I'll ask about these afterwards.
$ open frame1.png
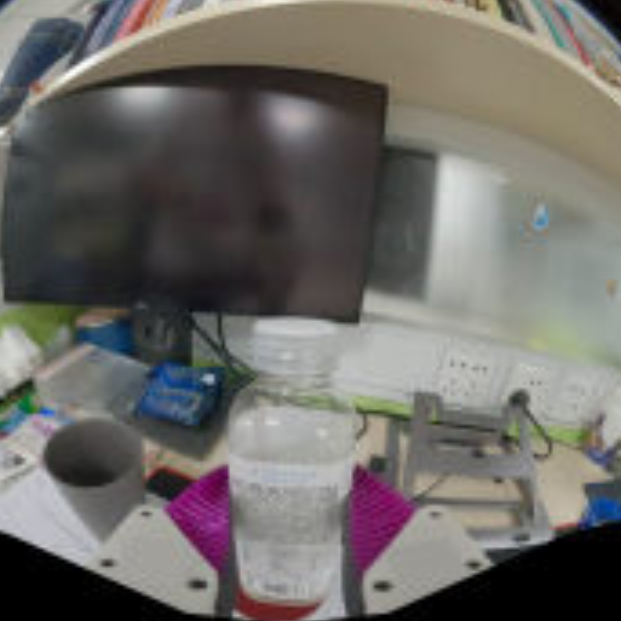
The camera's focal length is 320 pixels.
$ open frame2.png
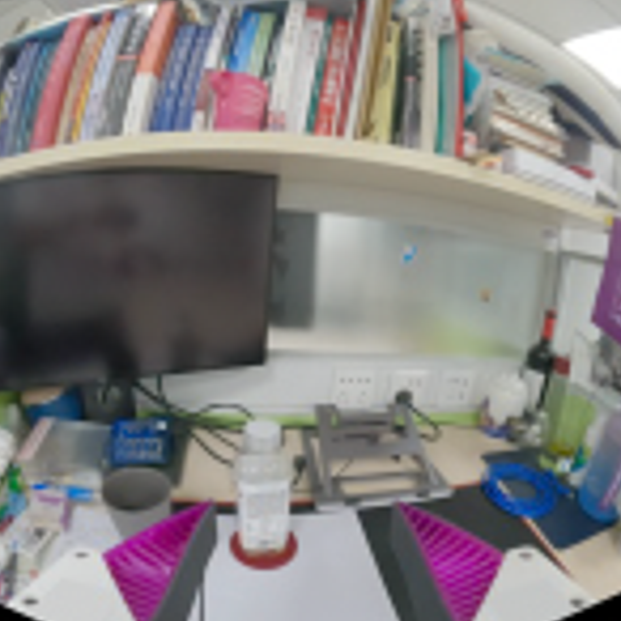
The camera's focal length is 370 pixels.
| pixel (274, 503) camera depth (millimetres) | 357 |
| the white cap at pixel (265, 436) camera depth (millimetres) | 371 |
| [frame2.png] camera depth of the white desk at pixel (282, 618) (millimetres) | 292 |
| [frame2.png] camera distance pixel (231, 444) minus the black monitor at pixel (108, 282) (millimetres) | 134 |
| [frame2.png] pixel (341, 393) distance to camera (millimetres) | 700 |
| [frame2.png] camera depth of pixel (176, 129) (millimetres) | 440 |
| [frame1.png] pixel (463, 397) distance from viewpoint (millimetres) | 421 |
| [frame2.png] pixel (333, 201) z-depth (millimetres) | 642 |
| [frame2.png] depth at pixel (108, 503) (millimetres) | 340 |
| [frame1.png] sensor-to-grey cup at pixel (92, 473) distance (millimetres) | 207 |
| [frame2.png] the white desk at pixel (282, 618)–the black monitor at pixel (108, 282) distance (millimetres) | 494 |
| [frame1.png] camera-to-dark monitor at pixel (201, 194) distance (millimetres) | 337 |
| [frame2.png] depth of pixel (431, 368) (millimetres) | 717 |
